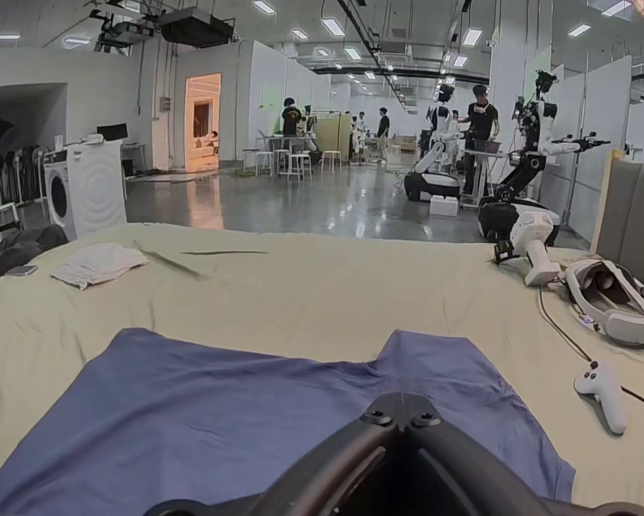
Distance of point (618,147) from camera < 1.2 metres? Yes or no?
no
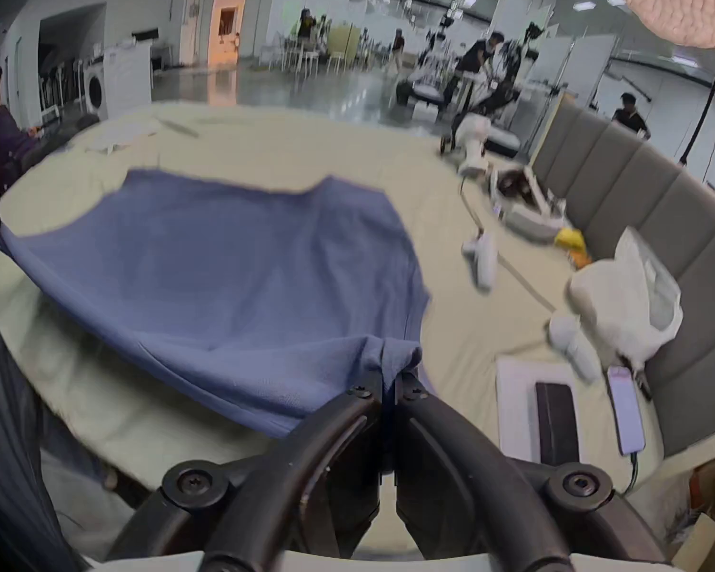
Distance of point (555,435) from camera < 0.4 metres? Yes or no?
yes
